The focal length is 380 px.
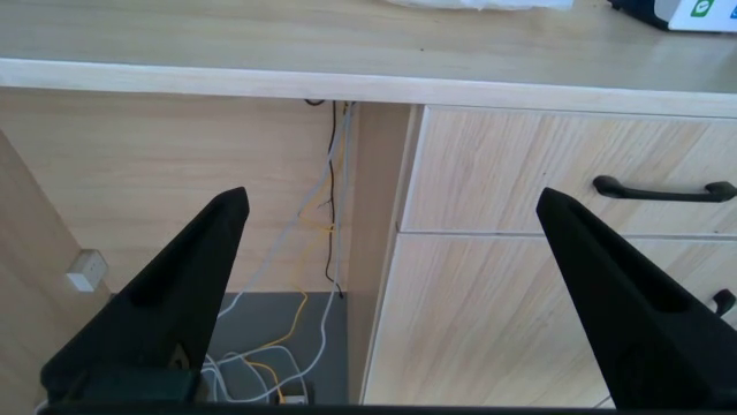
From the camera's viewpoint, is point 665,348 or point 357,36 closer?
point 665,348

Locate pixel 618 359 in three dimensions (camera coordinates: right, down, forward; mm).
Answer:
(58, 34, 88)

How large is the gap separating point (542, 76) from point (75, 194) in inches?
41.19

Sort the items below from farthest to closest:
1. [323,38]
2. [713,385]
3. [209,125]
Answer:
[209,125] > [323,38] > [713,385]

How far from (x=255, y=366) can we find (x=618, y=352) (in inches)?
43.62

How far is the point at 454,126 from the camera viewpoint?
0.826 ft

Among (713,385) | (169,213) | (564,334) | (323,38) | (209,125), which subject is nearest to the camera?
(713,385)

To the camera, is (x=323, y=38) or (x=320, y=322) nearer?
(x=323, y=38)

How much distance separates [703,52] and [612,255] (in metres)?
0.331

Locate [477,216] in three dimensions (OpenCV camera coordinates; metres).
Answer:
(0.090, 0.003, 0.313)

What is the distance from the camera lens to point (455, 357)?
1.668 feet

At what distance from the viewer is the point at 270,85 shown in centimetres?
22.4

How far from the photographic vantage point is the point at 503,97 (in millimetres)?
240

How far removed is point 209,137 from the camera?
2.671ft

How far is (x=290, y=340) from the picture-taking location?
1102 millimetres

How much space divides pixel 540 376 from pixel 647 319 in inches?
22.84

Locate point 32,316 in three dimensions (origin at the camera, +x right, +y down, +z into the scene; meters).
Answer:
(-0.786, 0.244, 0.895)

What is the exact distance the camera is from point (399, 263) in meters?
0.354

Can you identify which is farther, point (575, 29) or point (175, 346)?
point (575, 29)

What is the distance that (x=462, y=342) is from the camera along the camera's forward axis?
47.6cm

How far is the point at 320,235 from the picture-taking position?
103.5 cm

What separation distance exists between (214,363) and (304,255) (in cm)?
38.9

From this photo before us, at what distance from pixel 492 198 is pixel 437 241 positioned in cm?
6.2
